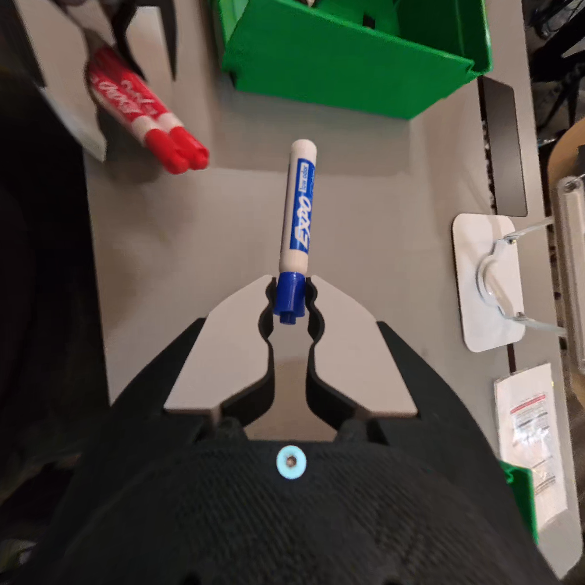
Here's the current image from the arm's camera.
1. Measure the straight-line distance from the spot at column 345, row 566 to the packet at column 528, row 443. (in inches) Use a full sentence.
The real-world distance between the spot at column 345, row 566 and the packet at column 528, row 443 is approximately 24.6 in.
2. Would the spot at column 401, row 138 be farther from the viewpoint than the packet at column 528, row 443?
no
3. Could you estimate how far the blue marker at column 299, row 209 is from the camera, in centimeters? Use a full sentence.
Measured from the camera, the blue marker at column 299, row 209 is 14.4 cm away.
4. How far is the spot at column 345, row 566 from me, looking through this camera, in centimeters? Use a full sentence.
From where the picture was taken, the spot at column 345, row 566 is about 3.8 cm away.
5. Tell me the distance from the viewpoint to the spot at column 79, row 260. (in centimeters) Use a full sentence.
The estimated depth of the spot at column 79, row 260 from the camera is 23.7 cm.
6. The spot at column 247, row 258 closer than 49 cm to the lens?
yes
